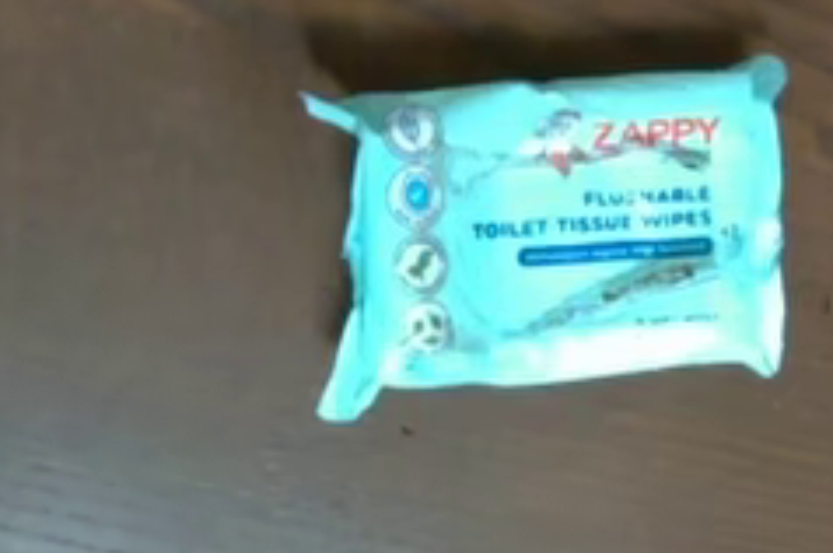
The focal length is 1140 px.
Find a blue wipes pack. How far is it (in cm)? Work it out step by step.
Pixel: (565, 243)
Opposite edges: (347, 258), (780, 218)
Apparent size = sqrt((780 - 347)**2 + (258 - 218)**2) = 435 px
Real size ~ 10.9 cm
Depth = focal length * real size / apparent size = 1140 * 10.9 / 435 = 28.6 cm
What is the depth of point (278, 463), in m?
0.301
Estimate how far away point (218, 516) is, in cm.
30.0
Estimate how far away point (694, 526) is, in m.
0.330
